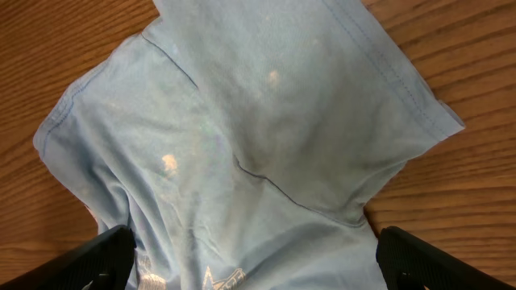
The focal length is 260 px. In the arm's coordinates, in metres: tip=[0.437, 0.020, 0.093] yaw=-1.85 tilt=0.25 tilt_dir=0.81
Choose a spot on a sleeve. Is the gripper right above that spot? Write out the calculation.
Sleeve: at (322, 121)
Where the gripper would land: (287, 151)
Offset right in the image ≈ 0.022 m
Offset up in the image ≈ 0.024 m
Image right, in the arm's axes = (cos(yaw), sin(yaw)) = (cos(-1.85), sin(-1.85)) = (-0.276, -0.961)
Image up, in the arm's axes = (-sin(yaw), cos(yaw)) = (0.961, -0.276)
Move = offset right × image right + offset up × image up = 0.022 × (-0.276, -0.961) + 0.024 × (0.961, -0.276) = (0.017, -0.028) m
Target = tip + move = (0.437, 0.020) + (0.017, -0.028) = (0.454, -0.008) m
Length of the move = √(0.017² + (-0.028)²) = 0.033 m
Lined up (within 0.02 m)? 0.033 ≥ 0.02, so no
